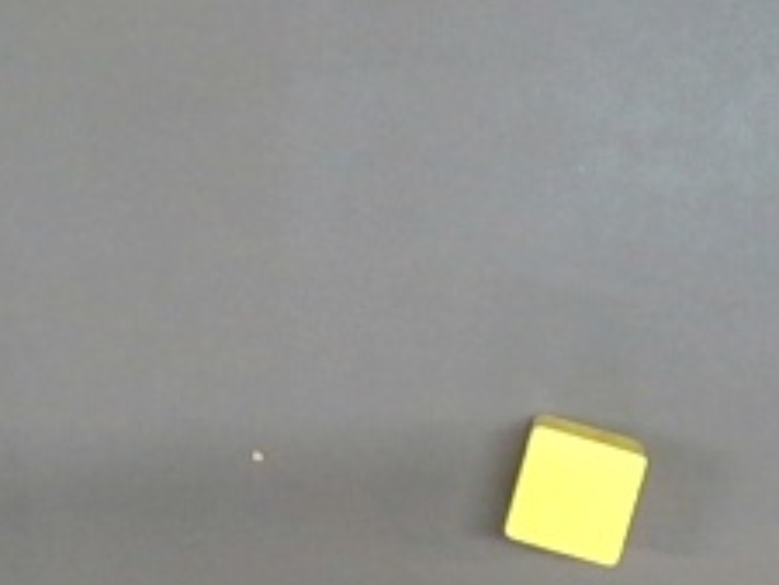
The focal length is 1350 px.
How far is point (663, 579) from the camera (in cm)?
60.8
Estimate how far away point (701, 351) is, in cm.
59.2
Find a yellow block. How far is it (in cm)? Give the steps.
Pixel: (576, 486)
Opposite edges: (559, 553), (594, 430)
Span in the image = sqrt((594 - 559)**2 + (553 - 430)**2) = 128 px
Real span ~ 5.3 cm
Distance from the camera = focal length * real span / span in the image = 1350 * 5.3 / 128 = 55.9 cm
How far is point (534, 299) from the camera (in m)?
0.592
